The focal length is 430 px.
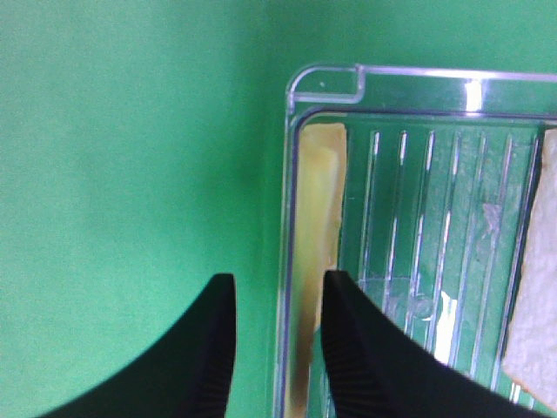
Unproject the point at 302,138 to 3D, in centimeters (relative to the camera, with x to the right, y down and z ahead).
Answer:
(1.0, -2.0, 16.6)

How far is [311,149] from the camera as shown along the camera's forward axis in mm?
161

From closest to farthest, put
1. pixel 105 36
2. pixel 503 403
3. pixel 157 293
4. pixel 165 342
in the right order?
1. pixel 503 403
2. pixel 165 342
3. pixel 105 36
4. pixel 157 293

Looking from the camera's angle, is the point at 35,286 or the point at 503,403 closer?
the point at 503,403

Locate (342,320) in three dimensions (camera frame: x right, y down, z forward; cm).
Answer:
(1.4, 2.8, 9.4)

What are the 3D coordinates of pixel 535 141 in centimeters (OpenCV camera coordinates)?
(10.5, -2.0, 17.6)

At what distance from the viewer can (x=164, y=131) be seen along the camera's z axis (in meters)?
0.165

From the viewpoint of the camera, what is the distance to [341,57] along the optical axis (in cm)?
16.5

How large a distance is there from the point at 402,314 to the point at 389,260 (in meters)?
0.026

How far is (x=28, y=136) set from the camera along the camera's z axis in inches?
6.39

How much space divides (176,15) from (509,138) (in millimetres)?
138

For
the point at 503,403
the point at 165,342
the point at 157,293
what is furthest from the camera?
the point at 157,293

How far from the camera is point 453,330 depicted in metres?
0.193

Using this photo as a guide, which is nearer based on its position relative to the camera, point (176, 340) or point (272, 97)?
point (176, 340)

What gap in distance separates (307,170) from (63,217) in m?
0.097

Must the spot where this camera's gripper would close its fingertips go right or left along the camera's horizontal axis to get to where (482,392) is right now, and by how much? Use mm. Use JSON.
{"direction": "right", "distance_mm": 31}

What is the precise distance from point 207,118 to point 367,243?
0.274 feet

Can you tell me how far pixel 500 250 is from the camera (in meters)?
0.186

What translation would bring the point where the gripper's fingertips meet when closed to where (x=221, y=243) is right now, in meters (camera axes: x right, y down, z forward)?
(-0.023, -0.010, 0.057)

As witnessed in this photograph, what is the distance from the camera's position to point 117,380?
69mm

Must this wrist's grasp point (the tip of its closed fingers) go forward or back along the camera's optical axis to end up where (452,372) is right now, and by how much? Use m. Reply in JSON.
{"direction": "back", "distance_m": 0.049}

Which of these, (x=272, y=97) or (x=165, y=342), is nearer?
(x=165, y=342)

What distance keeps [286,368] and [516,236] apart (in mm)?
114

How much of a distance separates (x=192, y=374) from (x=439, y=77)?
0.475 ft

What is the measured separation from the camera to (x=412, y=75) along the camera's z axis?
168 mm

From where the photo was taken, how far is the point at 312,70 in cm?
16.5

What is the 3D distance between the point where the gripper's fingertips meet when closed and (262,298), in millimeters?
65
